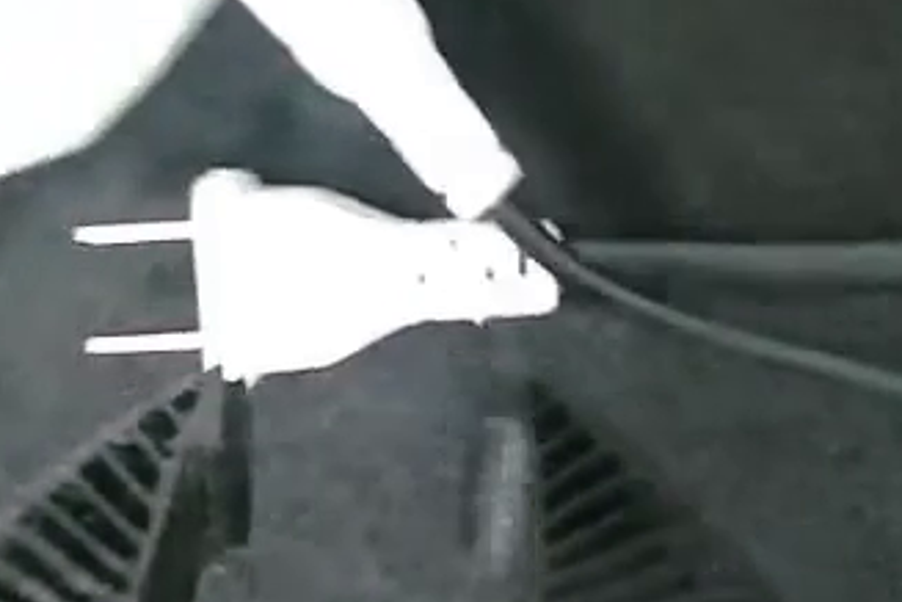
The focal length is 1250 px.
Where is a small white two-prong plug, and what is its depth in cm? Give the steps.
Position in the image: (307, 277)
Opposite edges: (297, 372), (333, 190)
Apparent size = sqrt((333 - 297)^2 + (372 - 190)^2) = 186 px
Actual size ≈ 2.1 cm
Distance = focal length * actual size / apparent size = 1250 * 2.1 / 186 = 14.1 cm
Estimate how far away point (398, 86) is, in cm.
11.8
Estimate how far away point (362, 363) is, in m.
0.147
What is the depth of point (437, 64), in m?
0.119
